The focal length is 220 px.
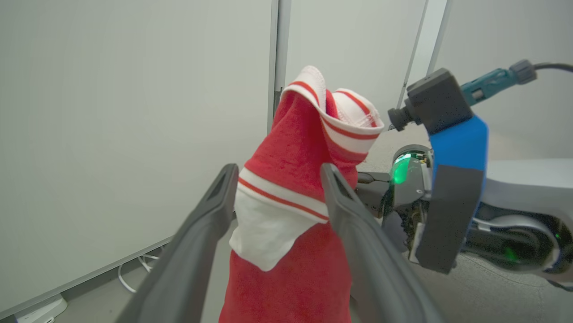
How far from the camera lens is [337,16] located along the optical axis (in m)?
0.81

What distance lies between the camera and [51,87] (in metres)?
0.38

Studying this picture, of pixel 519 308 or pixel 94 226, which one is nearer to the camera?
pixel 519 308

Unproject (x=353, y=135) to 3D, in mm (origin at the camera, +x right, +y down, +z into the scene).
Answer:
(37, -11, 119)

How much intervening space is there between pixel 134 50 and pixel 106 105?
0.13m

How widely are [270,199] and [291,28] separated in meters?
0.72

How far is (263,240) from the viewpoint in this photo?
148mm

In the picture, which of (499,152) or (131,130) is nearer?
(131,130)

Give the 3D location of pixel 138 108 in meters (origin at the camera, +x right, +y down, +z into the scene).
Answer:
(-0.337, -0.107, 0.493)

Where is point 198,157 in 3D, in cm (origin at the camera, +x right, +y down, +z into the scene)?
(-25.6, 0.5, 63.9)

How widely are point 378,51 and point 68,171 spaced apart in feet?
4.12

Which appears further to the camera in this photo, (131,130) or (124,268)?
(124,268)

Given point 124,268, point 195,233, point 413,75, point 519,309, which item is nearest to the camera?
point 195,233

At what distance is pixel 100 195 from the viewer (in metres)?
0.50

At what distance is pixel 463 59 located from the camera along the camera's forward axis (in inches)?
44.51

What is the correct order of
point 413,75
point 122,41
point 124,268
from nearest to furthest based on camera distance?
point 122,41 → point 124,268 → point 413,75

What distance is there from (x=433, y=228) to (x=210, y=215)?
12.1 cm

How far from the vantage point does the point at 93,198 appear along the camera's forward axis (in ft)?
1.61

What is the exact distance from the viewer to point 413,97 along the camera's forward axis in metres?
0.12

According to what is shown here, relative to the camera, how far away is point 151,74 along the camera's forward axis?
1.593ft

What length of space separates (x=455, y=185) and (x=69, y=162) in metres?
0.63

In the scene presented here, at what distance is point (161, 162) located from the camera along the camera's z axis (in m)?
0.57

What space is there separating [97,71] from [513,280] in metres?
0.82
